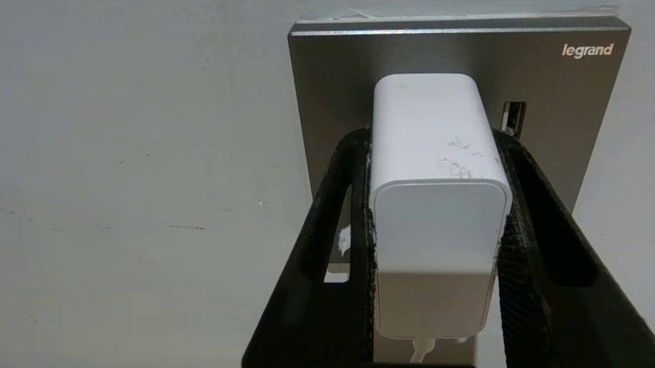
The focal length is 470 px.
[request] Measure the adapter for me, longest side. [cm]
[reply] 7.2
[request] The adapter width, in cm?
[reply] 2.9
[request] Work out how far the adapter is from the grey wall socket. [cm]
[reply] 6.7
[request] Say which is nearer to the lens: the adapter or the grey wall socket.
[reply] adapter
